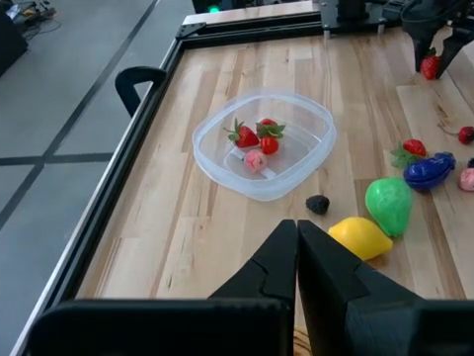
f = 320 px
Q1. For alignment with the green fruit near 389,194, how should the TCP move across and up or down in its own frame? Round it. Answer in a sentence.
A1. The sideways and vertical offset from the gripper's axis to the green fruit near 389,194 is 11 centimeters right and 7 centimeters down.

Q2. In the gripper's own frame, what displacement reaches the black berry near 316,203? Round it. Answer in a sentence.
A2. In the tool frame, the offset from the fingertips to the black berry near 316,203 is 4 centimeters right, 10 centimeters down and 25 centimeters forward.

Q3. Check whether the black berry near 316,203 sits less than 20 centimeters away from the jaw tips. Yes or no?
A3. No

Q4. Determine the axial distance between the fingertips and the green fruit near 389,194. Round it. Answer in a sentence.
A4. Along the tool axis, the green fruit near 389,194 sits beyond the tool tip by 21 centimeters.

